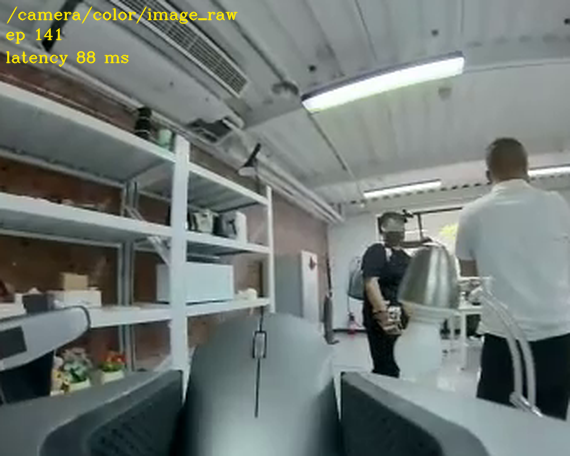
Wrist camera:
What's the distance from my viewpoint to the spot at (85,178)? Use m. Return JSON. {"estimate_m": 1.37}
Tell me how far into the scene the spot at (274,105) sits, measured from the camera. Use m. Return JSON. {"estimate_m": 2.41}
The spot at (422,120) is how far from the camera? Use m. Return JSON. {"estimate_m": 2.77}
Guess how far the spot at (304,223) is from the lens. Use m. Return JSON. {"estimate_m": 4.62}
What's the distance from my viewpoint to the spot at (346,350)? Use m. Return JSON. {"estimate_m": 3.87}
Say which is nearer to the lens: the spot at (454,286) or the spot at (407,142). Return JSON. {"estimate": "spot at (454,286)"}
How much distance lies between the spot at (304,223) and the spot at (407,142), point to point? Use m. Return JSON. {"estimate_m": 2.17}
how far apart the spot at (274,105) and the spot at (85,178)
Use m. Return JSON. {"estimate_m": 1.80}
